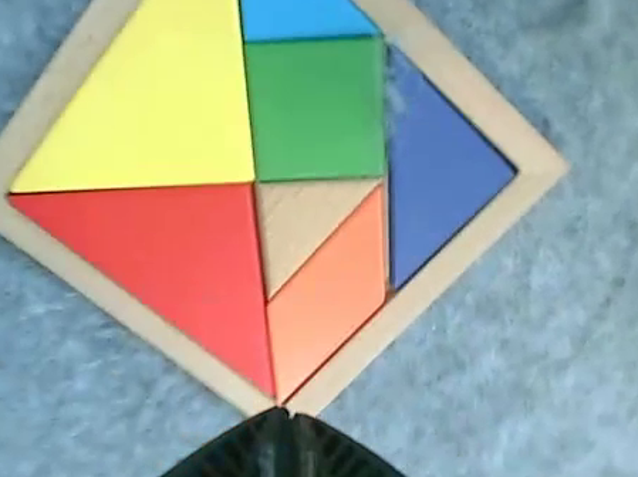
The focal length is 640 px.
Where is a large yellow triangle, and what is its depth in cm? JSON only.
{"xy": [145, 108], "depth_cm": 16.7}
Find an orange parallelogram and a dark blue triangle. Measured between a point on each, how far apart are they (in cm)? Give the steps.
Orange parallelogram: at (337, 300), depth ≈ 18.9 cm
Dark blue triangle: at (436, 172), depth ≈ 17.5 cm
Offset in the image plane ≈ 4.4 cm
Depth offset = 18.9 - 17.5 = 1.4 cm
Straight-line distance = √(offset in the image plane² + depth offset²) = √(4.4² + 1.4²) = 4.6 cm
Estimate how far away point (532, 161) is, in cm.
17.5
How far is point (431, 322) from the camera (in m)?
0.201
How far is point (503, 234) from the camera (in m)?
0.190
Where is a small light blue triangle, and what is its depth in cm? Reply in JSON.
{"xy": [287, 2], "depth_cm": 15.7}
